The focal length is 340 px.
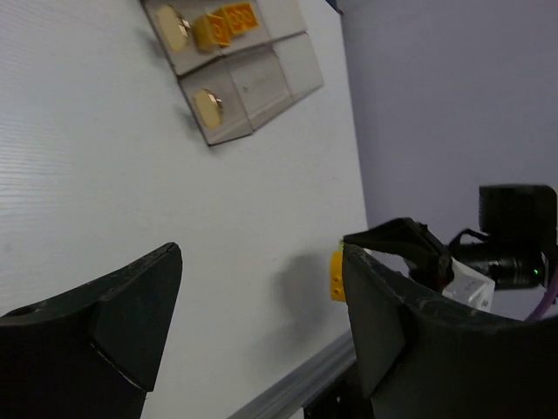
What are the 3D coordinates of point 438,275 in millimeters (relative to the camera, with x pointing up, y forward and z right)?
(-66, 358, 175)

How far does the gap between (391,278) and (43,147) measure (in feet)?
0.864

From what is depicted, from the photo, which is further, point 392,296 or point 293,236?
point 293,236

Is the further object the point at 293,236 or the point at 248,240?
the point at 293,236

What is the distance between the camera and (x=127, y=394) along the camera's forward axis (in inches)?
3.79

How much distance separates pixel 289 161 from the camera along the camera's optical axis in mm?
524

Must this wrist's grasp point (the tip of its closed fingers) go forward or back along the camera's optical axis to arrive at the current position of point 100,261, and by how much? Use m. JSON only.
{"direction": "forward", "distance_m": 0.127}

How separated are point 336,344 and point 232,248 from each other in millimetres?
291

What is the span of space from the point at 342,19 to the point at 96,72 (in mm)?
716

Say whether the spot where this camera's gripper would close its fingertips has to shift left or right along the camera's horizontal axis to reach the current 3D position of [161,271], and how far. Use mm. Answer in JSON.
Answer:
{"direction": "left", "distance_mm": 35}

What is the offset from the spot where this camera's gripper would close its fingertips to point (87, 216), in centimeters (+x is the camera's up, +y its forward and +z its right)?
(1.4, 12.3, -14.3)

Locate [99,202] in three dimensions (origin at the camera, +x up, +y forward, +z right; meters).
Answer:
(0.008, 0.281, -0.143)

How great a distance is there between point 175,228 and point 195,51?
0.176m

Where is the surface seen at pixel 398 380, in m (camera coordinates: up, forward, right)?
(-0.039, 0.080, 0.030)

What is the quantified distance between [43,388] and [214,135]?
1.101ft

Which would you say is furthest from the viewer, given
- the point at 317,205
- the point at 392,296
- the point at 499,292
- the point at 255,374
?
the point at 499,292

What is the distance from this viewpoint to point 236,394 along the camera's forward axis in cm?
38.1

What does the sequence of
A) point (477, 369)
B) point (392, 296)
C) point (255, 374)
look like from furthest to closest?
point (255, 374)
point (392, 296)
point (477, 369)

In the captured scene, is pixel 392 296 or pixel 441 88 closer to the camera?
pixel 392 296

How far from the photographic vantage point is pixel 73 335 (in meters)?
0.070

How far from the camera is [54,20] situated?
0.879 feet

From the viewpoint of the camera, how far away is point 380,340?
9.3 centimetres

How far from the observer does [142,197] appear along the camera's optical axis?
0.314 metres

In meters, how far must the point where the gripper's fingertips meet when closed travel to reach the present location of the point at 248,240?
0.280

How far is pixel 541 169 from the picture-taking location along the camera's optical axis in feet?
2.030

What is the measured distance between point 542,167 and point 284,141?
486 millimetres

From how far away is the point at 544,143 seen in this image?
61.5 cm
